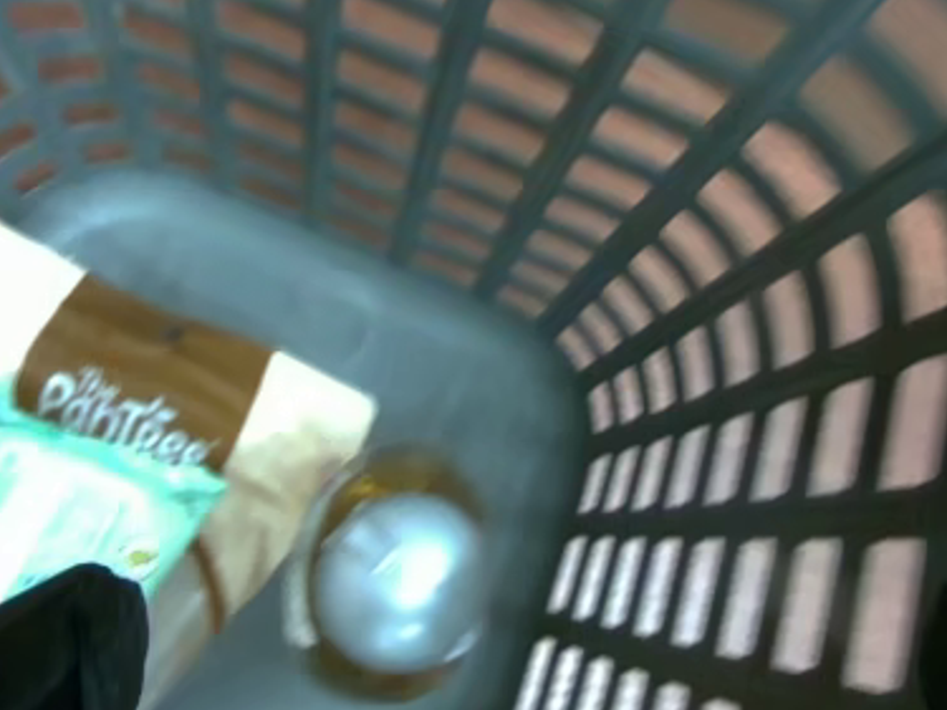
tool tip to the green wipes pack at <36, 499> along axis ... 115 millimeters
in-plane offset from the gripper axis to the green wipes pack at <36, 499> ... 138 millimeters left, 75 millimeters down
